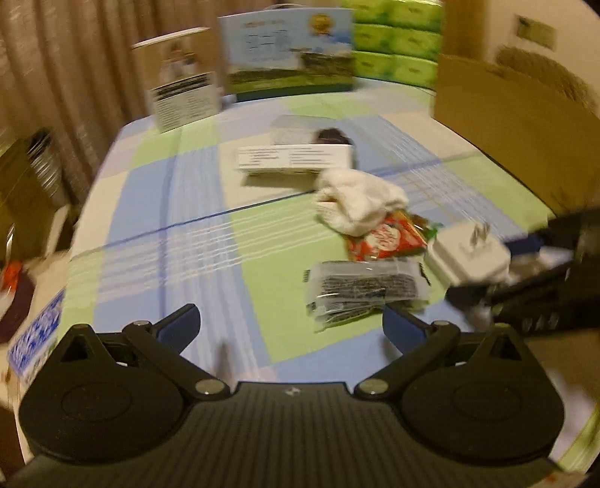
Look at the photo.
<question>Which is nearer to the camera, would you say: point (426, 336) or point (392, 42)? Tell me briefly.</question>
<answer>Of point (426, 336) and point (392, 42), the lower depth value goes to point (426, 336).</answer>
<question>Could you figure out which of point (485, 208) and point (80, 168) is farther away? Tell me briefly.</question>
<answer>Of point (485, 208) and point (80, 168), the one farther from the camera is point (80, 168).</answer>
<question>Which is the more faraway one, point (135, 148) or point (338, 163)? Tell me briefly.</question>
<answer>Of point (135, 148) and point (338, 163), the camera is farther from point (135, 148).</answer>
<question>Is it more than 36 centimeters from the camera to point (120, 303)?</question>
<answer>no</answer>
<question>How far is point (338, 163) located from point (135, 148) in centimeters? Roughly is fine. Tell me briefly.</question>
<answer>The real-world distance between point (338, 163) and point (135, 148) is approximately 38 centimeters.</answer>
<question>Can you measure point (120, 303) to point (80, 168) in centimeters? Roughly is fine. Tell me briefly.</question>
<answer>The real-world distance between point (120, 303) and point (80, 168) is approximately 139 centimeters.</answer>
